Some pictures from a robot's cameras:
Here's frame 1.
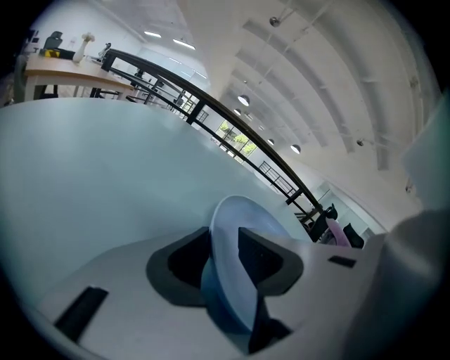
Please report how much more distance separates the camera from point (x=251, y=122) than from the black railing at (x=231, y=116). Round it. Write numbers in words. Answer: sixteen feet
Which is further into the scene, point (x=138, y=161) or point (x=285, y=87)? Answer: point (x=285, y=87)
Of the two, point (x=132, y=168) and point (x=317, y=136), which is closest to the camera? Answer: point (x=132, y=168)
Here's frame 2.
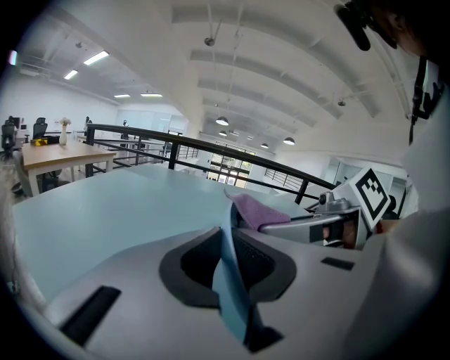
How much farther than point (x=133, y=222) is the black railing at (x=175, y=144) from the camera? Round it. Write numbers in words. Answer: two feet
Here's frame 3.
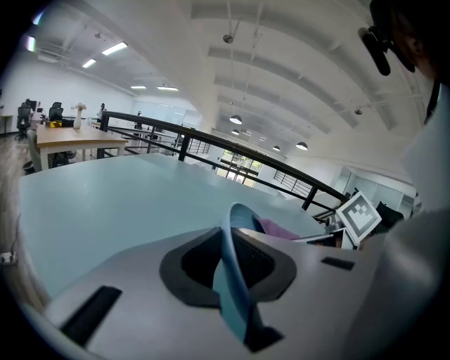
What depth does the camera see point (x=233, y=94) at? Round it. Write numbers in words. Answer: thirteen feet
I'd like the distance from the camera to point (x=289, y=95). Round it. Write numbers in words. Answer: nine feet
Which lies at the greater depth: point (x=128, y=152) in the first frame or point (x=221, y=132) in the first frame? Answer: point (x=221, y=132) in the first frame
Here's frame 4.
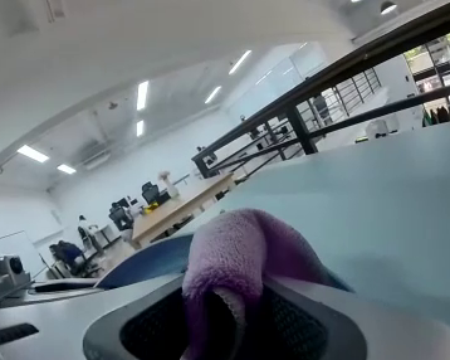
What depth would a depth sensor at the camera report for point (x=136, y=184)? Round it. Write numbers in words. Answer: eighteen feet
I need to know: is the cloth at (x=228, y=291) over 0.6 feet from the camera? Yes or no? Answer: no
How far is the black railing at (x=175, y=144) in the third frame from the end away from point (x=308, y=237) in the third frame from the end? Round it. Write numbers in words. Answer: three feet
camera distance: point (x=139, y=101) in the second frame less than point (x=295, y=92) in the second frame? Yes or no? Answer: no
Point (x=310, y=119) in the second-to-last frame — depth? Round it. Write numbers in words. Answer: eleven feet
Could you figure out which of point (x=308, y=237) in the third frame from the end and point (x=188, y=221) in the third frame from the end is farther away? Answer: point (x=188, y=221) in the third frame from the end
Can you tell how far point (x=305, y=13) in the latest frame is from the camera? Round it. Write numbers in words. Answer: eleven feet
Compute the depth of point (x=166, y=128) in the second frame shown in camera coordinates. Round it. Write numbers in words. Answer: fifteen feet
